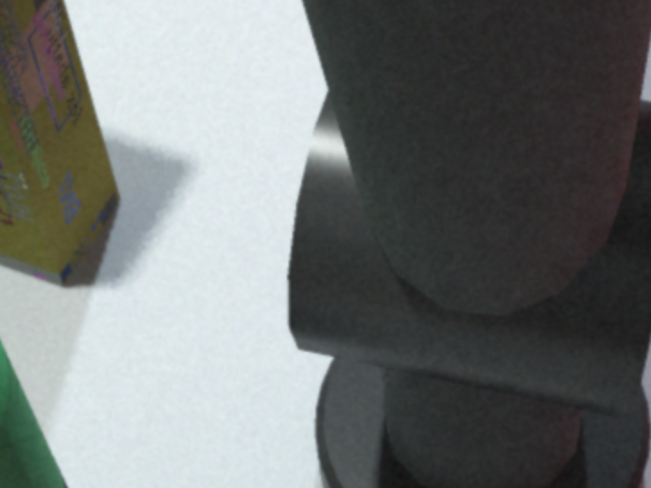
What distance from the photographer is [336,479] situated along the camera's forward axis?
0.598 meters

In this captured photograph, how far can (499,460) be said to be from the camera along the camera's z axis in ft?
1.825

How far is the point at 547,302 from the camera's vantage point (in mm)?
452

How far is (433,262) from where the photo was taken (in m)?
0.422

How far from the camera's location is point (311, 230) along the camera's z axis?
465 millimetres

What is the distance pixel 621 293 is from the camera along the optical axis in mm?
445
